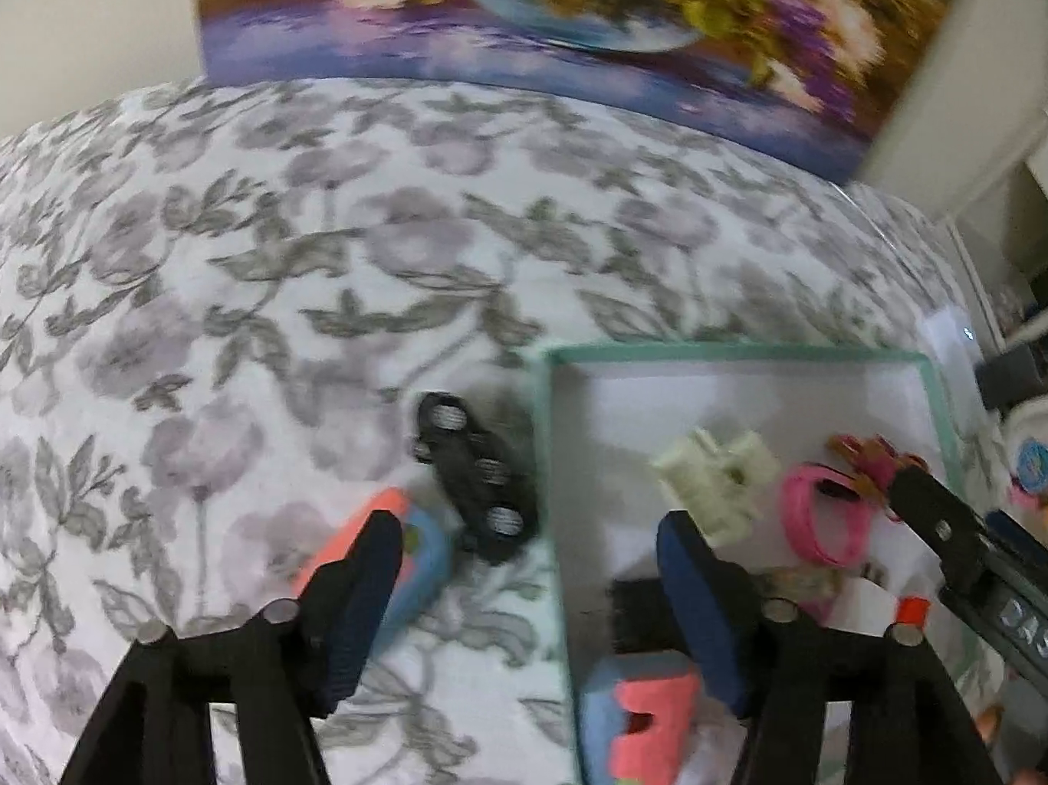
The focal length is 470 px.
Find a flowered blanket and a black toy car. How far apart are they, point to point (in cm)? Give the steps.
Flowered blanket: at (189, 305), depth ≈ 19.6 cm
Black toy car: at (491, 495), depth ≈ 17.5 cm
Offset in the image plane ≈ 18.3 cm
Depth offset = 19.6 - 17.5 = 2.1 cm
Distance = √(offset in the image plane² + depth offset²) = √(18.3² + 2.1²) = 18.4 cm
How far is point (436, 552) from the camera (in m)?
0.170
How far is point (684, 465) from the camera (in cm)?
18.9
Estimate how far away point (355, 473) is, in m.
0.192
